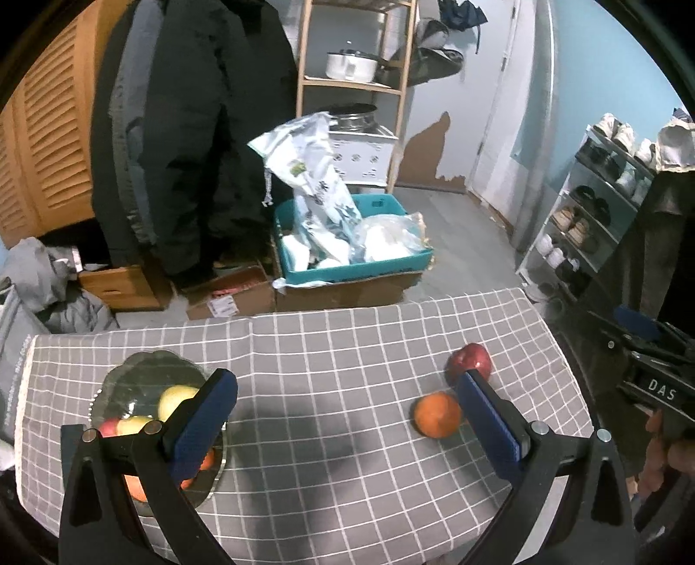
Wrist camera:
What is the depth value of the dark green bowl at pixel 130,378 in cm? Roughly is fine.
30 centimetres.
What is the depth value of pixel 434,401 in cm? Roughly is fine.
32 centimetres.
What is the depth value of pixel 210,97 in cm? Roughly is fine.
36 centimetres.
What is the depth value of pixel 203,149 in cm? Roughly is fine.
41 centimetres.
